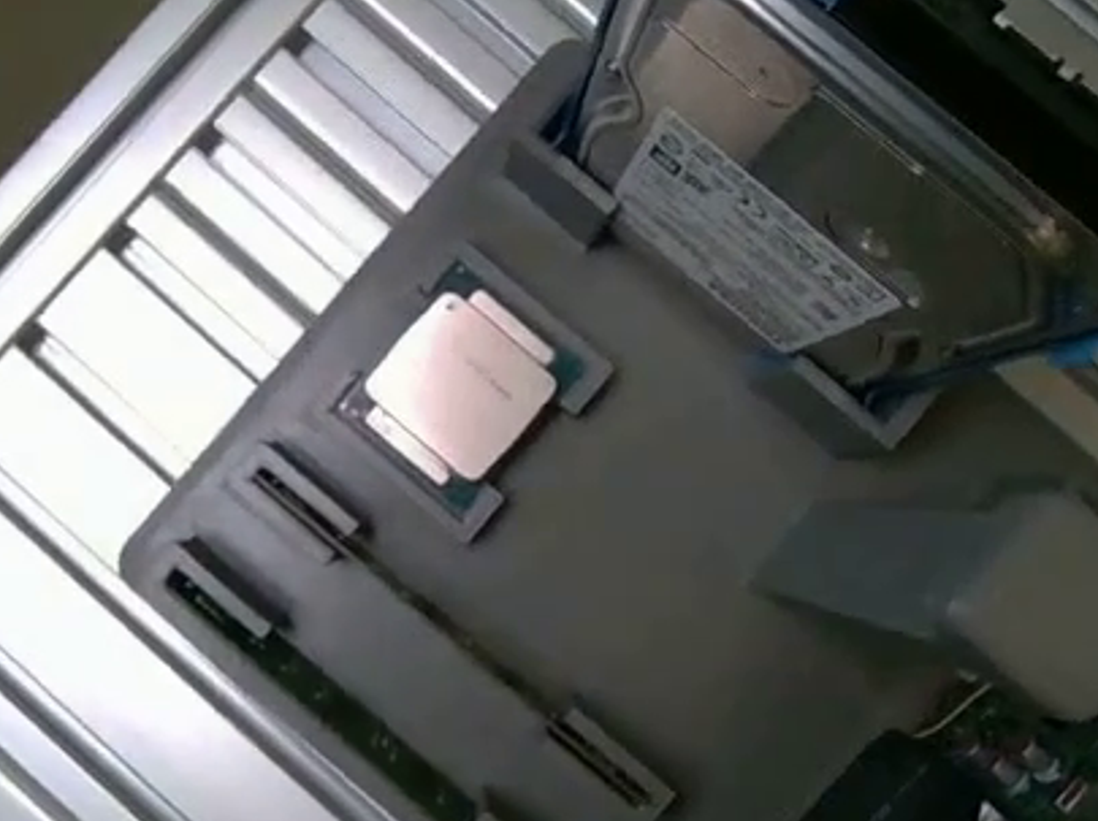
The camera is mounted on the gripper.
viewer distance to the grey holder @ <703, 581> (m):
0.30
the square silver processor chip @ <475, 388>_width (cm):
4
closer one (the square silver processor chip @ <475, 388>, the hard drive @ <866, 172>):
hard drive
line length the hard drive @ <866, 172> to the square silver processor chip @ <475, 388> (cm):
13
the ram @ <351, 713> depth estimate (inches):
12
